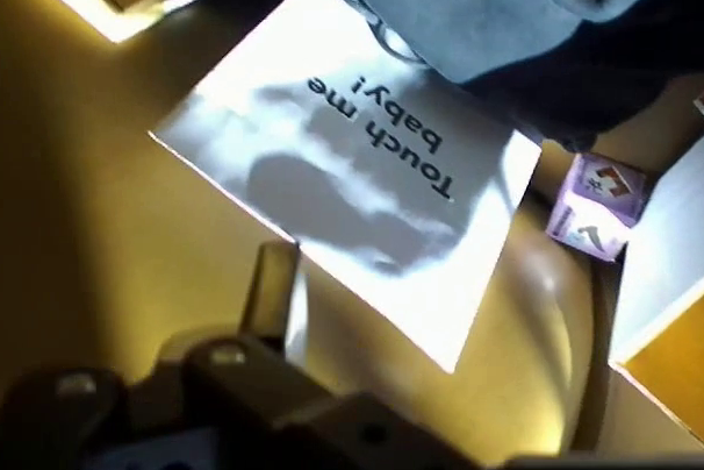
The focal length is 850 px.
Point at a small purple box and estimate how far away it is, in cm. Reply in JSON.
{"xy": [598, 208], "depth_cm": 73.9}
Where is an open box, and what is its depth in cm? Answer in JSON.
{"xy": [702, 229], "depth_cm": 59.2}
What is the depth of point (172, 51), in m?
0.598
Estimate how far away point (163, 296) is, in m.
0.488
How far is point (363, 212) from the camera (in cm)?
56.0
